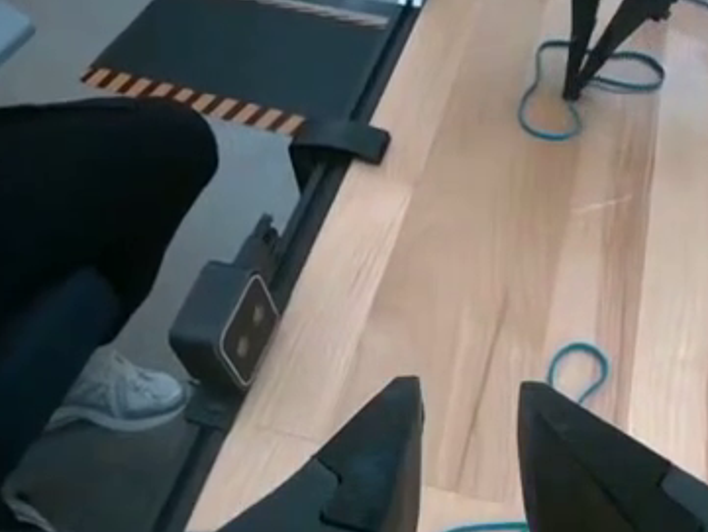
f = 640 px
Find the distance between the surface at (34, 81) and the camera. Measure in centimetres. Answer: 168.2 cm from the camera.
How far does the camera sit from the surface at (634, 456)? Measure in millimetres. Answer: The camera is 71 mm from the surface at (634, 456).
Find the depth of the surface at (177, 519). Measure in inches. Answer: The camera is 11.3 in from the surface at (177, 519).
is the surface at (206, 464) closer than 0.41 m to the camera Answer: yes
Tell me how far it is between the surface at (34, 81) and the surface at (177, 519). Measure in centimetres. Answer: roughly 166.9 cm
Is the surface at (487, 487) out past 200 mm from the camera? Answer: yes
